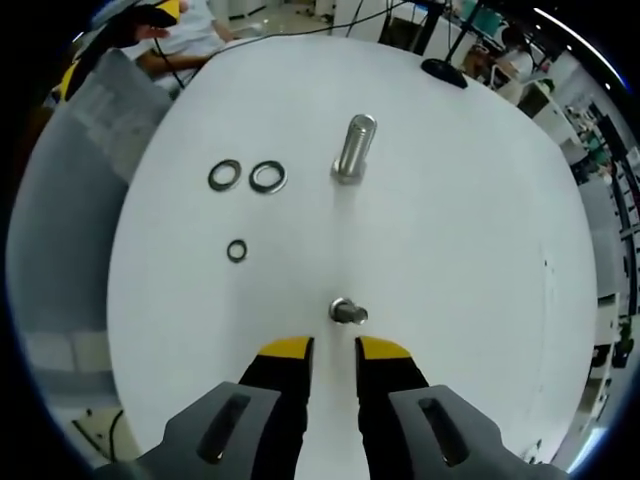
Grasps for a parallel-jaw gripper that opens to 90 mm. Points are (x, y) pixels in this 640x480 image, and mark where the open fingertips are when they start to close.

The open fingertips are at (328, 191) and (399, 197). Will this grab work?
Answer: No

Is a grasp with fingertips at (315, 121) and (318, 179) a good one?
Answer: No

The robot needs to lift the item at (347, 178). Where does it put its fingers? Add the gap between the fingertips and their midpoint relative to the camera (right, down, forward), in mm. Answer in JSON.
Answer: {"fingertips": [[329, 161], [378, 137]], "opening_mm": 52, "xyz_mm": [23, -75, 153]}

